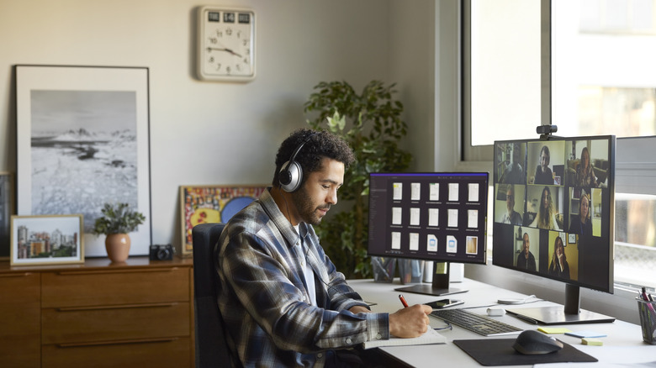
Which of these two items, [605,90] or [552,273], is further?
[605,90]

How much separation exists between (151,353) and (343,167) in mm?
1944

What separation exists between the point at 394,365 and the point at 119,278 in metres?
2.04

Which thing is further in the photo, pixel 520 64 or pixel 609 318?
pixel 520 64

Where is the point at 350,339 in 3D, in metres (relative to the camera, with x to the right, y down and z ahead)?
(0.06, 0.40, 1.75)

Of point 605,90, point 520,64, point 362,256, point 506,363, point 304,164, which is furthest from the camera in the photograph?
point 362,256

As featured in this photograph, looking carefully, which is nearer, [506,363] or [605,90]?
[506,363]

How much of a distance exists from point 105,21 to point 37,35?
0.37 meters

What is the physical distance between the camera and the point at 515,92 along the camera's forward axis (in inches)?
122

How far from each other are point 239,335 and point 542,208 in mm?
1048

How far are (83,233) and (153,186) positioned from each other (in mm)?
453

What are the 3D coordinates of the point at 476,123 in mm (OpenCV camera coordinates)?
(735, -298, 3355)

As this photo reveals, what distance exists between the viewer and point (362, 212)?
149 inches

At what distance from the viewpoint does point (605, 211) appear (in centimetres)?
193

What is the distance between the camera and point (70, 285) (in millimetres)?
3385

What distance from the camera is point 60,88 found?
12.2 feet

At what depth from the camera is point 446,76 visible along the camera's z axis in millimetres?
3416

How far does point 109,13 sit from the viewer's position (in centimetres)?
380

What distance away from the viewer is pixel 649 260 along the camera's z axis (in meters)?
2.33

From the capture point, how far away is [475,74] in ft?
11.0

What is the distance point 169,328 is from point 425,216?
159 centimetres

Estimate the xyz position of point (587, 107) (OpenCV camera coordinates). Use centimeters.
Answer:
(101, -30, 263)

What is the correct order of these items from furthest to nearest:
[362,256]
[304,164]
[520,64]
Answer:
1. [362,256]
2. [520,64]
3. [304,164]
